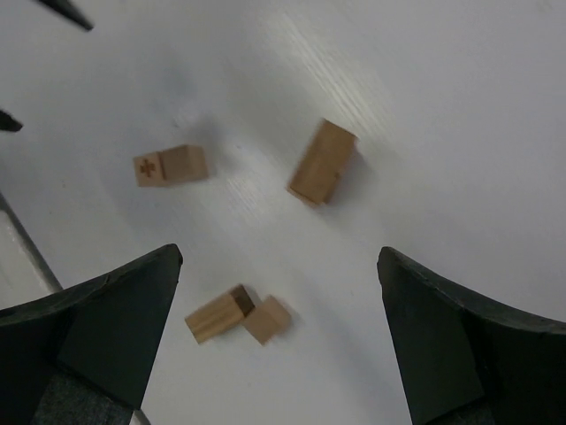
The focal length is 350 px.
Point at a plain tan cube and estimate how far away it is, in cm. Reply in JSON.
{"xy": [319, 172], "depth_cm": 28.0}
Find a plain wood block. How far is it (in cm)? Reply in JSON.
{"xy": [226, 310], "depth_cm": 32.9}
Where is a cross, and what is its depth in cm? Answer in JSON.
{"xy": [148, 167], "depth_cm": 33.8}
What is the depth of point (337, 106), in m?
0.318
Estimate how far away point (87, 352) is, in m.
0.085
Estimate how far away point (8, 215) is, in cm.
42.2
